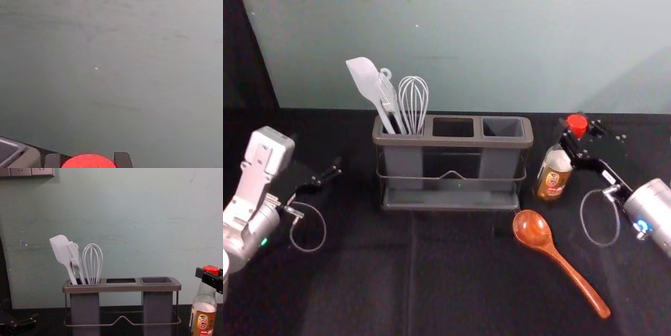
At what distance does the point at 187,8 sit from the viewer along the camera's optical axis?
2.190 ft

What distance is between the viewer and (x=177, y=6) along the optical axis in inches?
26.45

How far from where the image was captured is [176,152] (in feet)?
2.57

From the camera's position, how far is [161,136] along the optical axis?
2.573ft

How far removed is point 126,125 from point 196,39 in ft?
0.86

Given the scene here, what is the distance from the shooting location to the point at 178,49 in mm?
702

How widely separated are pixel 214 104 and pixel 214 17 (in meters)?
0.18

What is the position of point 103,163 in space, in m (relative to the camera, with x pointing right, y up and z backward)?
(-0.004, -0.034, -0.150)

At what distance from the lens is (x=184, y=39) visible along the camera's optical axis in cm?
69.1

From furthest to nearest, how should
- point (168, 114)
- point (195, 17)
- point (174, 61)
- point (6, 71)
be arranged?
point (6, 71), point (168, 114), point (174, 61), point (195, 17)

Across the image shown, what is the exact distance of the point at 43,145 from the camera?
932mm

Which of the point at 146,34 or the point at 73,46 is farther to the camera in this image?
the point at 73,46

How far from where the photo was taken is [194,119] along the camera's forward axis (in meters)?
0.74

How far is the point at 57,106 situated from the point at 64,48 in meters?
0.16

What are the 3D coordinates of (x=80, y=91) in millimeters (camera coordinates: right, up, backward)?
(-77, -17, -825)

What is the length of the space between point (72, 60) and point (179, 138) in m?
0.30

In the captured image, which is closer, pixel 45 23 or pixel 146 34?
pixel 146 34

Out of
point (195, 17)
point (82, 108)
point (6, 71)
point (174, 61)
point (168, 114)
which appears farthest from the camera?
point (6, 71)

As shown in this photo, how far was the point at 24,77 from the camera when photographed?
34.56 inches

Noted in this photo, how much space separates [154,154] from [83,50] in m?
0.29

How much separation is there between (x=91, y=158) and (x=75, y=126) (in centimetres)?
72.5

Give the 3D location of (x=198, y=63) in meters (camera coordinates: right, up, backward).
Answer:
(0.173, 0.043, -0.698)

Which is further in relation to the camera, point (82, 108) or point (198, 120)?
point (82, 108)
